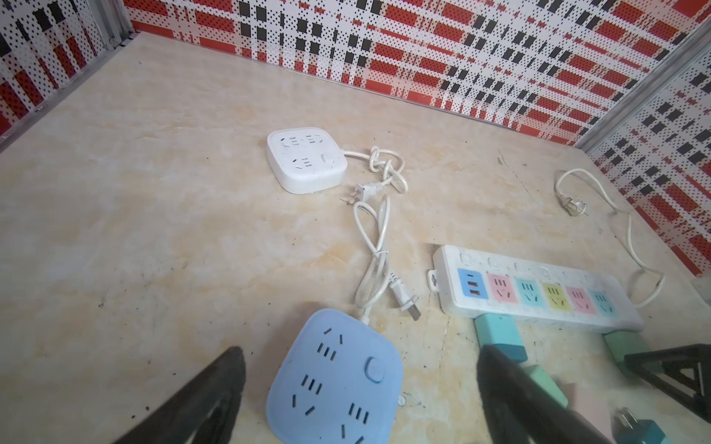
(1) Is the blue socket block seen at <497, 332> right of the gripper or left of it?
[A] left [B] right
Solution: B
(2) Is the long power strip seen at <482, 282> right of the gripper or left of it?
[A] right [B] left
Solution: A
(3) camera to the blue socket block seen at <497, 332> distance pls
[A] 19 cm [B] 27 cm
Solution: B
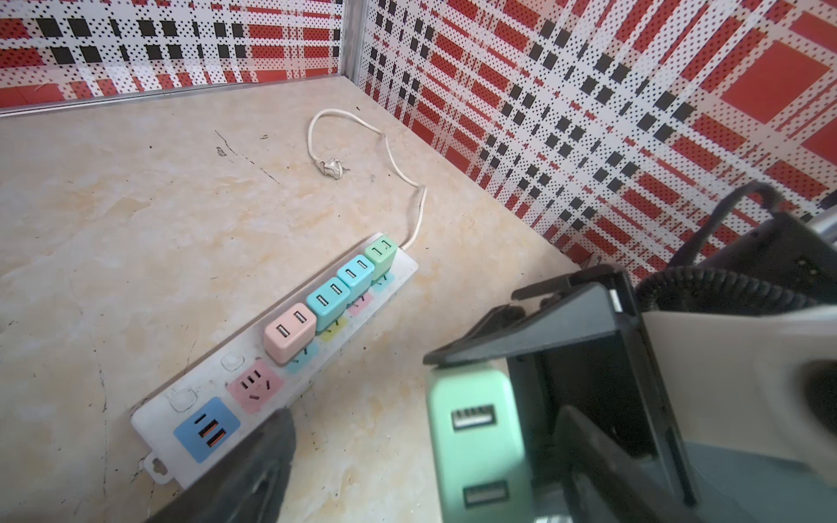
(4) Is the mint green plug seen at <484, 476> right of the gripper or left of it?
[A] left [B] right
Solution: B
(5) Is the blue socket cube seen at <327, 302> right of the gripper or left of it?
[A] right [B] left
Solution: B
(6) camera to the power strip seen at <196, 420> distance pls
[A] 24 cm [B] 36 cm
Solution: A
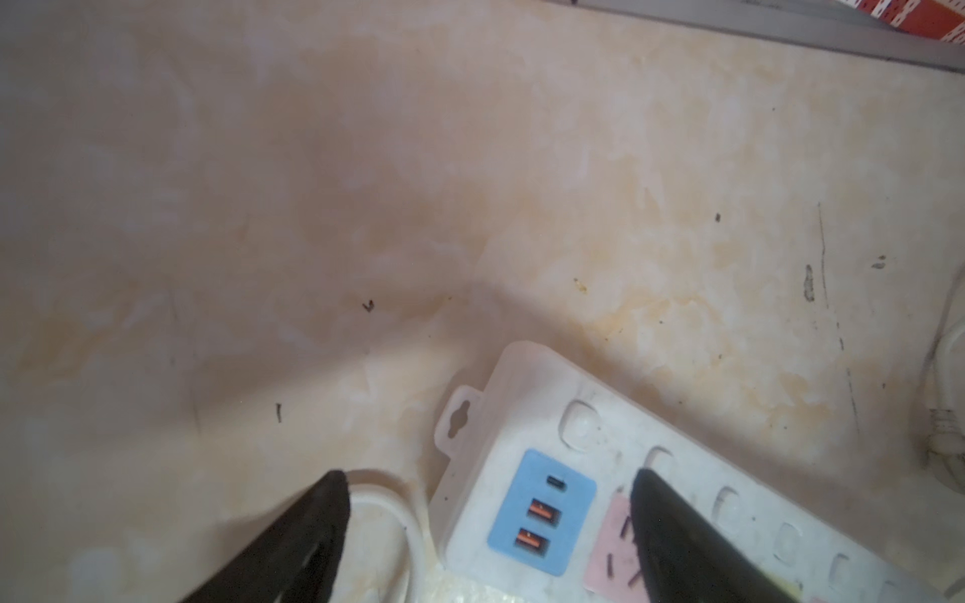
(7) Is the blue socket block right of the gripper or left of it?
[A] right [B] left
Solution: A
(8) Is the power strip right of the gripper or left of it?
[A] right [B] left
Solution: A
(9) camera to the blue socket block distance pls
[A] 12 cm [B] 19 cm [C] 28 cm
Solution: A
